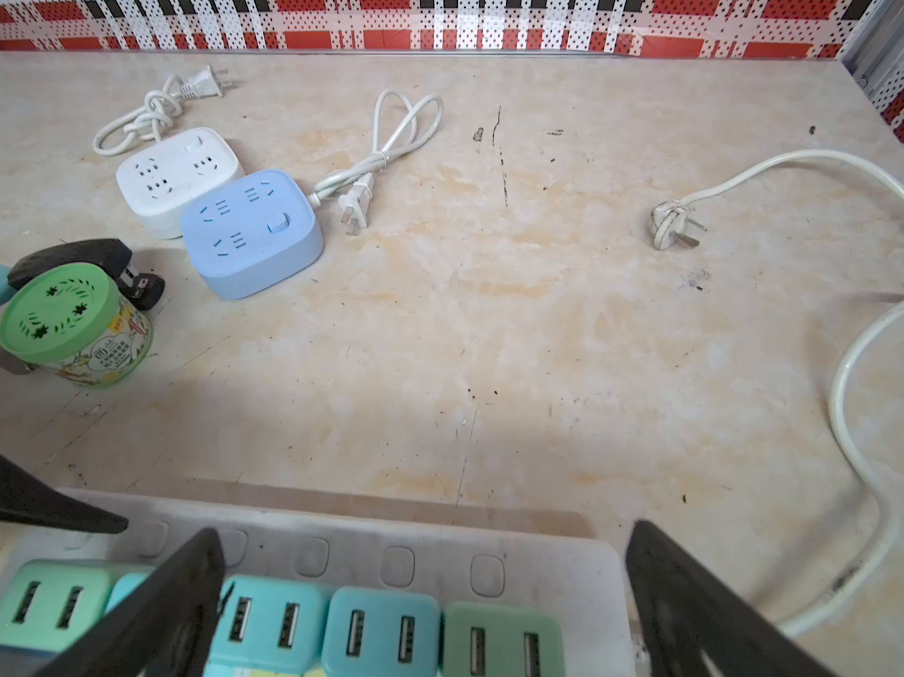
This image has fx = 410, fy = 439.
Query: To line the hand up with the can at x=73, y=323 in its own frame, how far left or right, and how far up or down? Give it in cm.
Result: Left: 21.5 cm / down: 3.0 cm
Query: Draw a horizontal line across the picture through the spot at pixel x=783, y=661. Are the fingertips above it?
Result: Yes
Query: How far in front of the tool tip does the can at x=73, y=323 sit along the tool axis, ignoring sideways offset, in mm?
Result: Approx. 168 mm
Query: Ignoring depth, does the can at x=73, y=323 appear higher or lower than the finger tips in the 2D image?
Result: Higher
